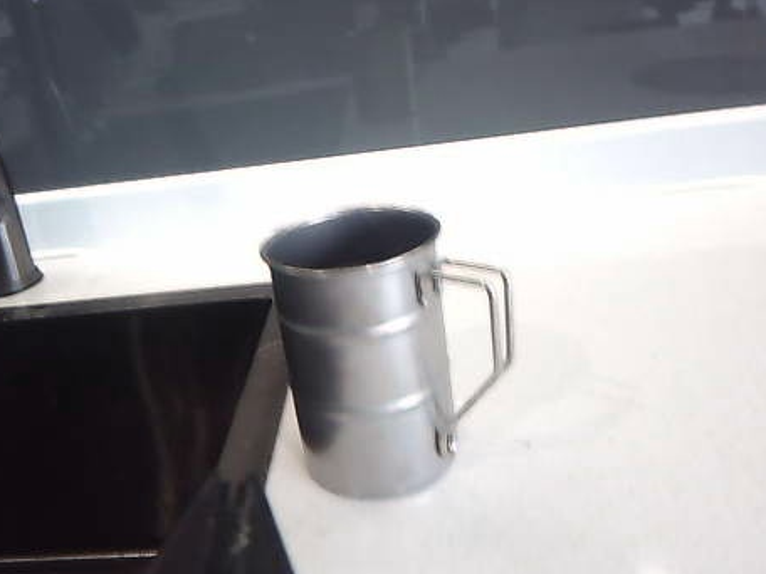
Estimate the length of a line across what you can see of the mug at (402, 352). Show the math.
Physical size ≈ 11.9 cm
Edges: (371, 208), (431, 482)
Apparent size = sqrt((431 - 371)^2 + (482 - 208)^2) = 280 px
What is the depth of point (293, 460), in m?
0.348
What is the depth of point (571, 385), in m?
0.370
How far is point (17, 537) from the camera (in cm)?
58.5
